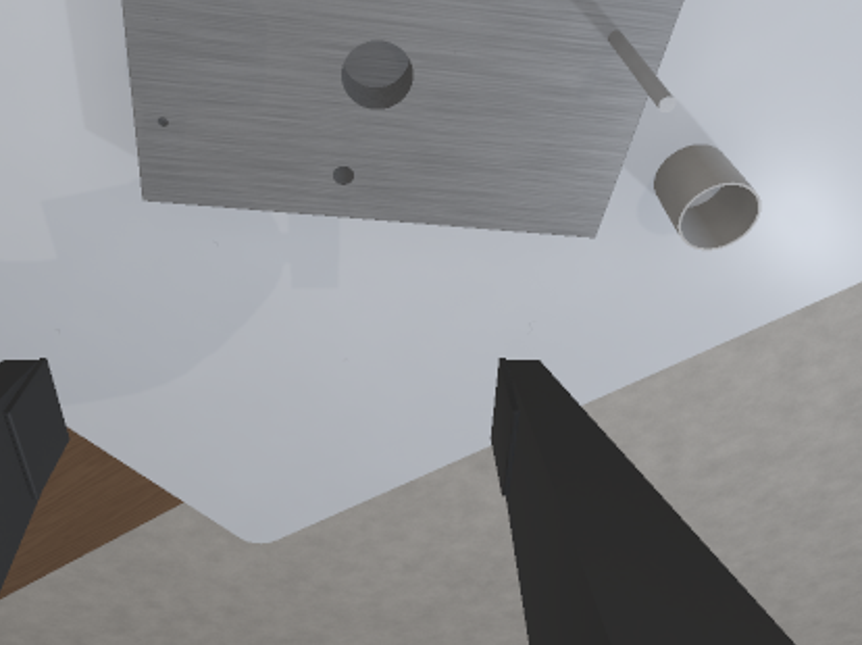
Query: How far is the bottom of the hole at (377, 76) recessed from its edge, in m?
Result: 0.02 m
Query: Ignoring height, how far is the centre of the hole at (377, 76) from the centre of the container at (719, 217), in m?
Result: 0.16 m
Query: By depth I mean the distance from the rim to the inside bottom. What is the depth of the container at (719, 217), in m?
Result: 0.03 m
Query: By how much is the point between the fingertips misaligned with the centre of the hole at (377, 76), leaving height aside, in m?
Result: 0.03 m
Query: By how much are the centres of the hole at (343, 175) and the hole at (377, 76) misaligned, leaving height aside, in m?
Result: 0.04 m
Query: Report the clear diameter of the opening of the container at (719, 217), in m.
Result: 0.03 m
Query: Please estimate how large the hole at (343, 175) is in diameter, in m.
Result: 0.01 m
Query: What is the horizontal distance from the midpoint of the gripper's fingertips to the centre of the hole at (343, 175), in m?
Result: 0.06 m
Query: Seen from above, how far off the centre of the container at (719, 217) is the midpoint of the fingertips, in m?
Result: 0.19 m
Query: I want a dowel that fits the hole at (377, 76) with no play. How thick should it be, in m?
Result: 0.03 m
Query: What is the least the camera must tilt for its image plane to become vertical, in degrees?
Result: 48 deg
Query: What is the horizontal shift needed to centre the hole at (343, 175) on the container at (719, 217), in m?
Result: 0.16 m
